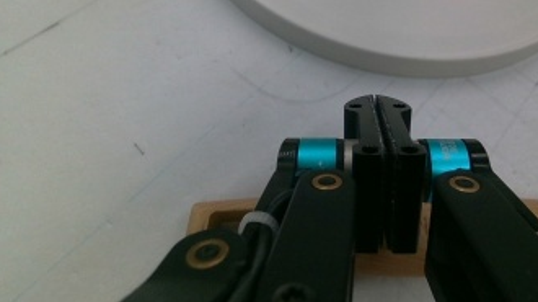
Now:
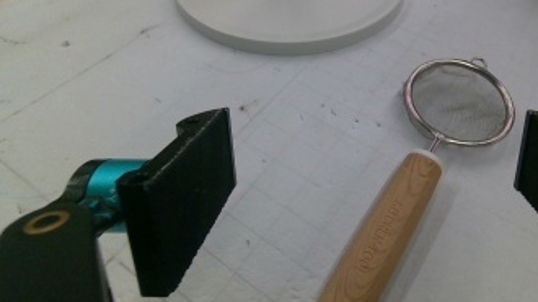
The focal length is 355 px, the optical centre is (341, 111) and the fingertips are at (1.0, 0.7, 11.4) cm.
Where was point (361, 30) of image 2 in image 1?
[521, 48]
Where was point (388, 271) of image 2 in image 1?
out of view
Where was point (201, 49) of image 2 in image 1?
[229, 35]
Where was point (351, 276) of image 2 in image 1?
out of view
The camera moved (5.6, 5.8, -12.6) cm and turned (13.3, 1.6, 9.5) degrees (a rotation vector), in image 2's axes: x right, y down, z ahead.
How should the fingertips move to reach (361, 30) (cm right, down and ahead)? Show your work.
In image 1: (521, 48)
Lens distortion: small
With the camera's turn undone = (521, 48) rotated by (-13.3, -1.6, -9.5) degrees = (499, 104)
Disparity in x = 499 − 361 = 138 px
Pixels from centre = 499 − 341 = 158 px
Depth = (focal length × move right − pixels from centre × move ahead) ÷ disparity = (355 × 5.6 − 158 × (-12.6)) ÷ 138 = (1988 − (-1990.8)) ÷ 138 = 3978.8 ÷ 138 = 28.8 cm
Right of the camera = (x − centre x) × depth ÷ focal length = (361 − 341) × 28.8 ÷ 355 = 1.6 cm
Down from the camera = (y − centre y) × depth ÷ focal length = (30 − 111) × 28.8 ÷ 355 = -6.6 cm
Offset = (right, down, depth) − fingertips = (1.6, -6.6, 28.8) − (1.0, 0.7, 11.4) = (0.6, -7.3, 17.4) cm
Between the fingers? no
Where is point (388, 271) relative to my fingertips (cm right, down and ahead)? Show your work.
In image 1: out of view, so can't triangulate
Depth ≈ 16.0 cm
Right of the camera = (x − centre x) × depth ÷ focal length = (388 − 341) × 16.0 ÷ 355 = 2.1 cm
Down from the camera = (y − centre y) × depth ÷ focal length = (271 − 111) × 16.0 ÷ 355 = 7.2 cm
Offset = (right, down, depth) − fingertips = (2.1, 7.2, 16.0) − (1.0, 0.7, 11.4) = (1.1, 6.5, 4.6) cm
Between the fingers? no
